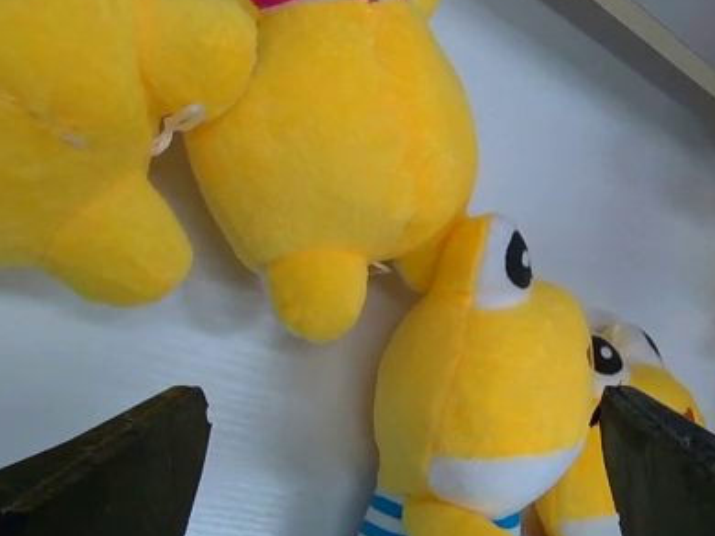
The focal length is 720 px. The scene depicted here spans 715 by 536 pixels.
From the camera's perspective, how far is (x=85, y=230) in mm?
204

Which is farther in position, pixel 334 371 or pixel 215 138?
pixel 334 371

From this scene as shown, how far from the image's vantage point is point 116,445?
11.1 centimetres

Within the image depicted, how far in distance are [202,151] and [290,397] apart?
0.117 m

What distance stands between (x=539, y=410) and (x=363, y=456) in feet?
0.324

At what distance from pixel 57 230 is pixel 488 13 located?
0.249m

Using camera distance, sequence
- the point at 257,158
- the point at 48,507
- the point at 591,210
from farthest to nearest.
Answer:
the point at 591,210 → the point at 257,158 → the point at 48,507

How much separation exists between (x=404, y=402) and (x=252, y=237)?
83 mm

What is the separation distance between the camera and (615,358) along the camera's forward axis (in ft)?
1.117

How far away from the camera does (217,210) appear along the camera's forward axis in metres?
0.247

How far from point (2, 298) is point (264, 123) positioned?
11.0 centimetres

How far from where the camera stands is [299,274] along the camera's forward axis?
0.814 feet

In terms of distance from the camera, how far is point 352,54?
0.765ft

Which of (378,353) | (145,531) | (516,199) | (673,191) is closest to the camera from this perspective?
(145,531)

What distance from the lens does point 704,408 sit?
0.458 meters

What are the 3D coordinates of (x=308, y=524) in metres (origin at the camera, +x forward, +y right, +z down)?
(0.310, -0.021, 0.112)

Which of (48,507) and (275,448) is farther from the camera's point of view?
(275,448)

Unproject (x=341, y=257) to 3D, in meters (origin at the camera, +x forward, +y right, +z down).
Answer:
(0.251, -0.005, -0.003)

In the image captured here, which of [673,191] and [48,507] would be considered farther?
[673,191]

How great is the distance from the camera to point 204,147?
234 millimetres

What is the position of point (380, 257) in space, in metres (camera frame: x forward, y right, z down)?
(0.266, 0.009, -0.003)

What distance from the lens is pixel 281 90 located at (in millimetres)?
227

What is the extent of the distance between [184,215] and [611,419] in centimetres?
19.3
